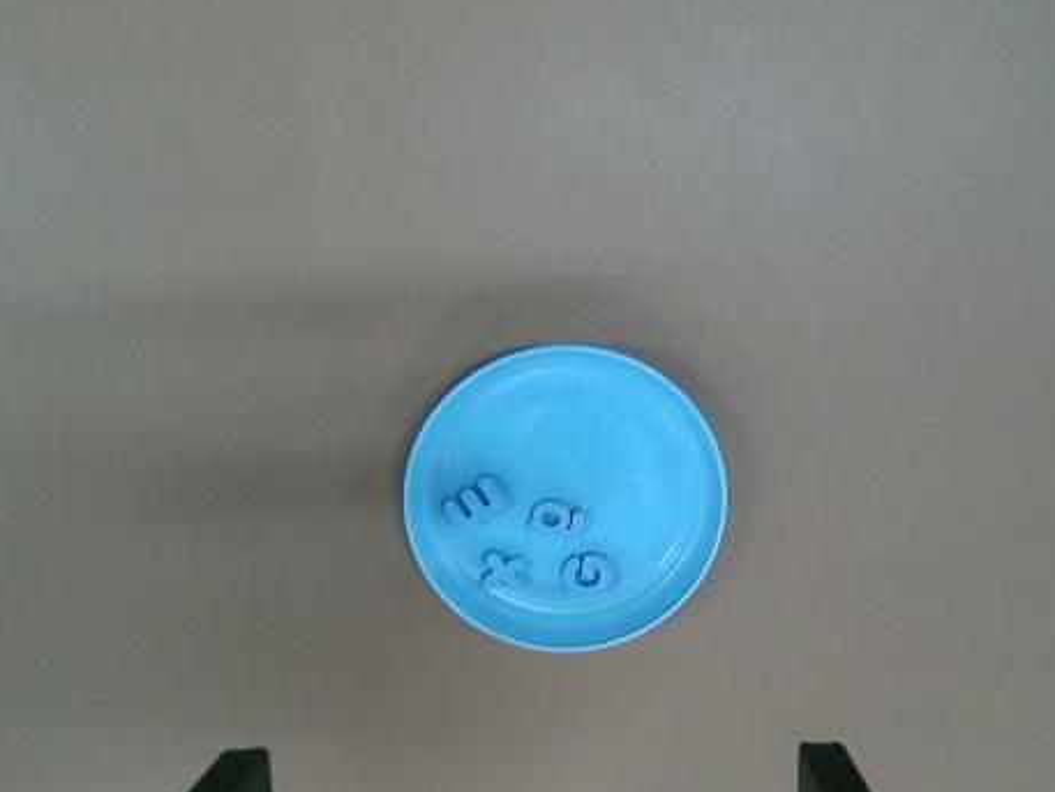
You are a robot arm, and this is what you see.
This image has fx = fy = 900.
> is the blue plate thinner than 100mm across
Return a boolean.
False
> i need the depth for the blue plate
(in millimetres)
About 565mm
